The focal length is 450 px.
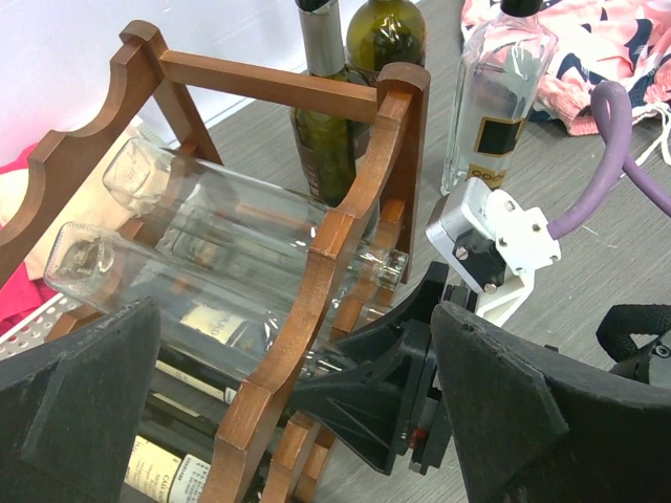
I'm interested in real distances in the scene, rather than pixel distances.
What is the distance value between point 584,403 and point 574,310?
1.451ft

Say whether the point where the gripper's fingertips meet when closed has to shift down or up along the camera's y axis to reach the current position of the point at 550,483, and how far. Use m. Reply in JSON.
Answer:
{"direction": "down", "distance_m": 0.021}

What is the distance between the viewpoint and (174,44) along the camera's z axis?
1.861 ft

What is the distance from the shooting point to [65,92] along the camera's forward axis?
0.521 m

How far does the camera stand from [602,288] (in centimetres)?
47.4

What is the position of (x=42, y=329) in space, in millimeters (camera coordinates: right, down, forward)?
(-302, 80, 442)

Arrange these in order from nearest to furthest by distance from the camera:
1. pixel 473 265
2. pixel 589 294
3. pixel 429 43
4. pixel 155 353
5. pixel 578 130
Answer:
pixel 155 353, pixel 473 265, pixel 589 294, pixel 578 130, pixel 429 43

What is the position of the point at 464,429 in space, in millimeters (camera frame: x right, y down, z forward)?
(34, 46, 120)

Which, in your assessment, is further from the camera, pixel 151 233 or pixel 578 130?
pixel 578 130

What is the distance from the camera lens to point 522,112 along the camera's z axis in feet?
1.306

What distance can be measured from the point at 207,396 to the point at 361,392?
200mm

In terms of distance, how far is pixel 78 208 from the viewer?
0.457 metres

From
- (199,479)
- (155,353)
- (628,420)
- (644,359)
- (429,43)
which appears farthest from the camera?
(429,43)

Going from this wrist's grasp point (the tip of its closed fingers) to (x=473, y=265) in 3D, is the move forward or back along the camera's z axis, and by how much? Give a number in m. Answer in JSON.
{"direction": "forward", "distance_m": 0.050}

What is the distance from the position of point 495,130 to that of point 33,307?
49.9 centimetres

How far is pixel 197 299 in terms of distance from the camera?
0.314m

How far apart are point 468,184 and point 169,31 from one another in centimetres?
49.8

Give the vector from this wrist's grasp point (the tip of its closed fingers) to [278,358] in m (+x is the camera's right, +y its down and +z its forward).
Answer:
(-0.014, 0.033, 0.068)

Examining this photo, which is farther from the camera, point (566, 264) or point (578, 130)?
point (578, 130)

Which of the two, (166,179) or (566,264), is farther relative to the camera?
(566,264)

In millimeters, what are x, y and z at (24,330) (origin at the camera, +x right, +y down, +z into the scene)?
(-311, 79, 427)

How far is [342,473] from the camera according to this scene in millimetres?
410

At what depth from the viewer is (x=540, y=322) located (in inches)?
18.23

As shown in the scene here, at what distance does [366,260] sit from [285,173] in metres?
0.276

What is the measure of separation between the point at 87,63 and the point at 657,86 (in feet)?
2.187

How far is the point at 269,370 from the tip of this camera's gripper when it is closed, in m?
0.072

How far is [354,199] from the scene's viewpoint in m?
0.262
